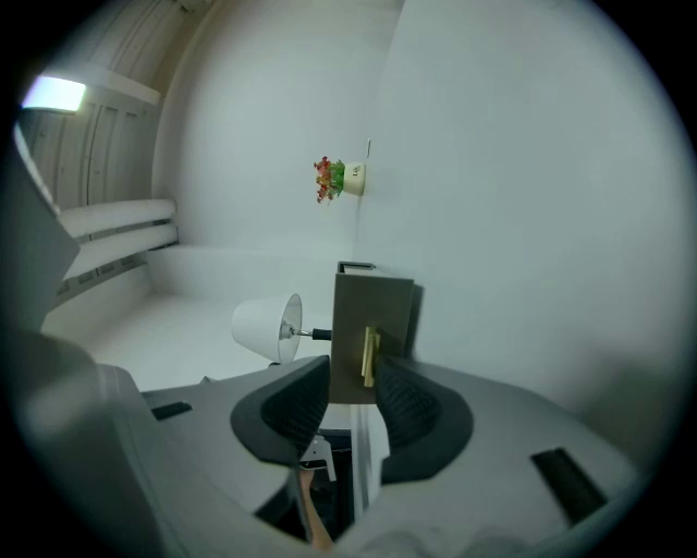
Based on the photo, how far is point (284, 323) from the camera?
0.464 metres

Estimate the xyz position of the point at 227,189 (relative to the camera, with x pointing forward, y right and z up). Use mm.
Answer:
(1002, -941, 672)

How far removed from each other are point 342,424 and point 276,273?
93.1 cm

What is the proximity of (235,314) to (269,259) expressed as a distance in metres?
0.658

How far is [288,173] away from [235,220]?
54.3 centimetres

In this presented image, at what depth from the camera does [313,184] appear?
3.450 ft

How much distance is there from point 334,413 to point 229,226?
4.667 feet

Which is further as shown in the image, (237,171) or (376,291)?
(237,171)

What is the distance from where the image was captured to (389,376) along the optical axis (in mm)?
92

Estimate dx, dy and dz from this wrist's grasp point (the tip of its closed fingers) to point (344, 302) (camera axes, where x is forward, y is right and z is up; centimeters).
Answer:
(0.6, 0.4, 3.5)

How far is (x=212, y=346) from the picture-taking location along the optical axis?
0.663 metres

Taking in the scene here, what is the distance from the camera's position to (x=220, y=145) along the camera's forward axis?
33.99 inches

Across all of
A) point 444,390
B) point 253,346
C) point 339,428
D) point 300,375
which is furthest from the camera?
point 339,428

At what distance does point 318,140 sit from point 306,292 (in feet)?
3.498

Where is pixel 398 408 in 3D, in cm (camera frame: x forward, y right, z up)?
(7.9, 2.8, -7.7)

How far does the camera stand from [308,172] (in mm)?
1020

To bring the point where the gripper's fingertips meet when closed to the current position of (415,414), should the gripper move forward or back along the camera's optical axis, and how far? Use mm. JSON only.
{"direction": "back", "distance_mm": 42}

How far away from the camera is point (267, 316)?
0.394 m

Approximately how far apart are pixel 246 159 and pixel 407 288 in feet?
4.733

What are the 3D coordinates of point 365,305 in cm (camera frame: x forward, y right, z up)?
(11.2, 1.1, -2.0)

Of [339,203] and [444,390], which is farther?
[339,203]

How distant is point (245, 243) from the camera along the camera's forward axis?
1.163m

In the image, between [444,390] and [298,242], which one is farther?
[298,242]

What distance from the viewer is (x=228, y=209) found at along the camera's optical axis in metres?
1.060

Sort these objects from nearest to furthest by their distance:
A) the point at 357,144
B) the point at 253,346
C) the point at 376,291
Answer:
the point at 376,291 → the point at 253,346 → the point at 357,144

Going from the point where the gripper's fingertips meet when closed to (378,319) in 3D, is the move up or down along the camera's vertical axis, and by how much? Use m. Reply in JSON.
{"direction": "up", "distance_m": 0.023}

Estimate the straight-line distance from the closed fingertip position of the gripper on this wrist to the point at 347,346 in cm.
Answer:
1.0
